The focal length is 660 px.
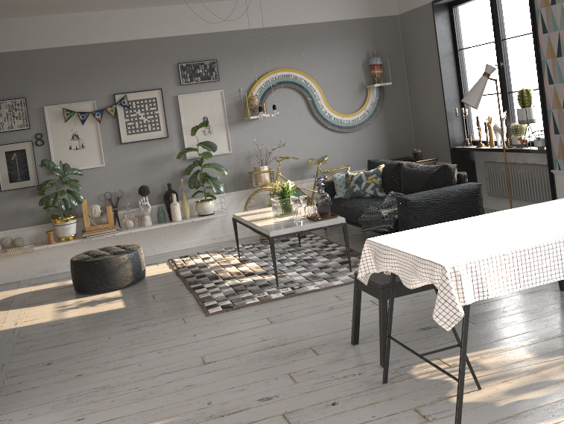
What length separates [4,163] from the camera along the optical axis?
24.8 ft

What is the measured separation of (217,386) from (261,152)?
483 centimetres

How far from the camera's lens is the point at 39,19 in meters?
7.50

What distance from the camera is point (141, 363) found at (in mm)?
4522

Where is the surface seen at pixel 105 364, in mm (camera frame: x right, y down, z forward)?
(-1188, 1017, 4589)

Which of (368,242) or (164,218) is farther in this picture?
(164,218)

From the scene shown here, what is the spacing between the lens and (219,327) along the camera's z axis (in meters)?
5.04

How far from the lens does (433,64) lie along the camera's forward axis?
8214mm

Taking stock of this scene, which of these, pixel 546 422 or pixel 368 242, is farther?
pixel 368 242

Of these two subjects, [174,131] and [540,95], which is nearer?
[540,95]

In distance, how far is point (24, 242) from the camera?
305 inches

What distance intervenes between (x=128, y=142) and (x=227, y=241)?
5.68 ft

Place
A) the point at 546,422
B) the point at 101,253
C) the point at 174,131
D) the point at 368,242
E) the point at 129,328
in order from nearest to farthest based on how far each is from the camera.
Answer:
1. the point at 546,422
2. the point at 368,242
3. the point at 129,328
4. the point at 101,253
5. the point at 174,131

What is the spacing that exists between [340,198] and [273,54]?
2.08 m

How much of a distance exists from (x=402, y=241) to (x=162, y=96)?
17.2 feet

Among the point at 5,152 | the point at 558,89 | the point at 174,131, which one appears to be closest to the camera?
the point at 558,89

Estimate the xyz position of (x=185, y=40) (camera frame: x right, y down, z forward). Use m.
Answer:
(-1.20, -2.12, 8.01)

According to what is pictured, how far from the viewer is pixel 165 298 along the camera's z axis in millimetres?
6077

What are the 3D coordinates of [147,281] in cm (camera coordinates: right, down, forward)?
(-137, 69, 684)

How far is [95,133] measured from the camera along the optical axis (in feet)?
25.6

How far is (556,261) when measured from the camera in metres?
3.02

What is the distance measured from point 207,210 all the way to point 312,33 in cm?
269

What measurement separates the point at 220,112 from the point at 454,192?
3.28 metres
